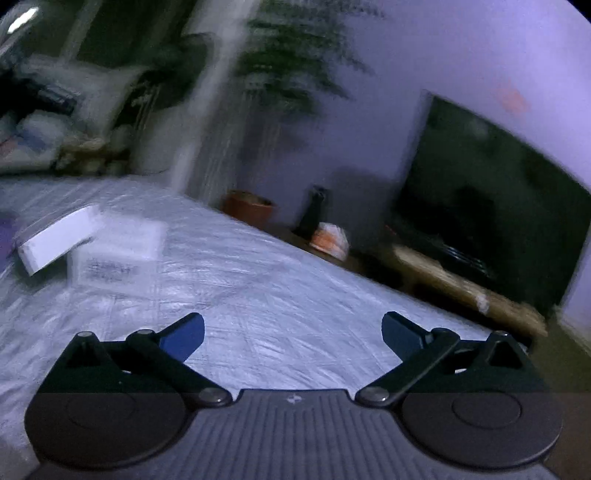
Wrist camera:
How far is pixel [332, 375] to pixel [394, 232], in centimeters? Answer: 92.6cm.
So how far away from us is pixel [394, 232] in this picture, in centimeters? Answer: 110.4cm.
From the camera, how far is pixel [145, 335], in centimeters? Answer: 8.8cm.
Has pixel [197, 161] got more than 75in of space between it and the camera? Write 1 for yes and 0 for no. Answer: 0
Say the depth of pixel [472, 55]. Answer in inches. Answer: 41.8in.
